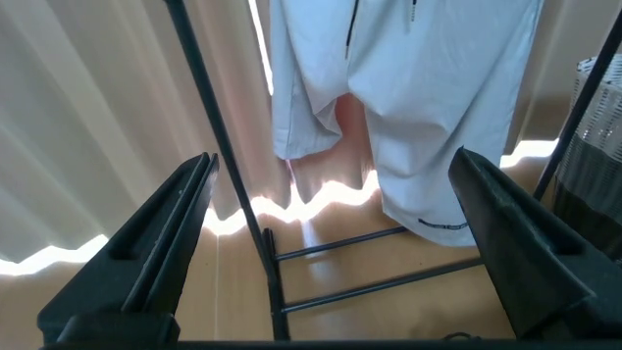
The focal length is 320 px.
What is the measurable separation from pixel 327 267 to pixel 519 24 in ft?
2.439

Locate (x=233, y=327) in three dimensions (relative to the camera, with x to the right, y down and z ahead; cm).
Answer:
(-20.8, 40.9, 84.4)

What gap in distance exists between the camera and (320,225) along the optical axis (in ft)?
3.449

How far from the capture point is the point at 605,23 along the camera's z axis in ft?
2.693

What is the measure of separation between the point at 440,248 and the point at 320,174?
0.422 m

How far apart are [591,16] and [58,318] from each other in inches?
45.32

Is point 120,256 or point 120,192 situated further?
point 120,192

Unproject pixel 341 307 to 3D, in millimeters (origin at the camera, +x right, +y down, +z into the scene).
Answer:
(82, 354, 847)

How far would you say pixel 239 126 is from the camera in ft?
2.861

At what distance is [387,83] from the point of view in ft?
1.658

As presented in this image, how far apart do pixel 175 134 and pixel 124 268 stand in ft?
2.573

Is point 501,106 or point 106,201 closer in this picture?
point 501,106

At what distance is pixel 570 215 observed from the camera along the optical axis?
85.5 centimetres

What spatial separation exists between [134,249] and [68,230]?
110.1 cm

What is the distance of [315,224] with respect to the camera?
105.7 centimetres

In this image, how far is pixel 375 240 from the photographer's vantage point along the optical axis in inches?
38.55

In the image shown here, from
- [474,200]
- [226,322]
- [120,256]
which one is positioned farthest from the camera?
[226,322]

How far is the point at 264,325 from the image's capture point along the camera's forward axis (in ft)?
2.734

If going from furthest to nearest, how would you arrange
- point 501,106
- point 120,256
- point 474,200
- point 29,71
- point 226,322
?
point 226,322
point 29,71
point 501,106
point 474,200
point 120,256

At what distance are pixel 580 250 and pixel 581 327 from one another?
32 mm

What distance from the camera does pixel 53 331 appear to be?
0.100m

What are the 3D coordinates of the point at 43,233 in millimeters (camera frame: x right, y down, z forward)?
(-829, 183, 971)

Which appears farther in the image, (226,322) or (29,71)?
(226,322)
